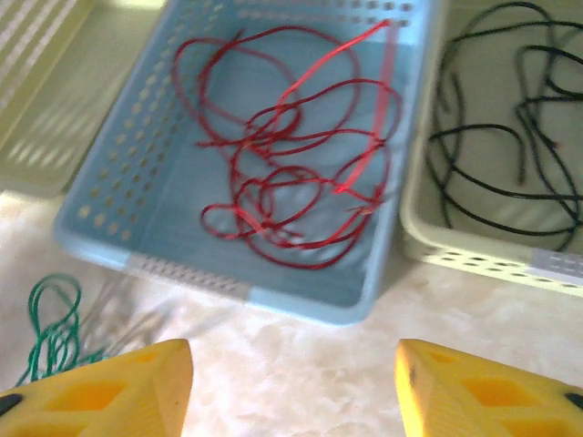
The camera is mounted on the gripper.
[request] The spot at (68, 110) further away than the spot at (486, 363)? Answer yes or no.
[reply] yes
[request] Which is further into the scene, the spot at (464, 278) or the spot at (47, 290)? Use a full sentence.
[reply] Comparing how far the spot at (464, 278) and the spot at (47, 290) are from the camera, the farther is the spot at (47, 290).
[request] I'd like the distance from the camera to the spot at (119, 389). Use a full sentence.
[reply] The spot at (119, 389) lies at roughly 6.9 cm from the camera.
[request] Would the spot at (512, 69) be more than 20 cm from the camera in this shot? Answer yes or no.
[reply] yes
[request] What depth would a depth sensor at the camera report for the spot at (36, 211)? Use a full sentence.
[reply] The picture puts the spot at (36, 211) at a depth of 34.5 cm.
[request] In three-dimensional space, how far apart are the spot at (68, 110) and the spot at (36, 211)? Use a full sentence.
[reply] The distance from the spot at (68, 110) to the spot at (36, 211) is 11.8 cm.
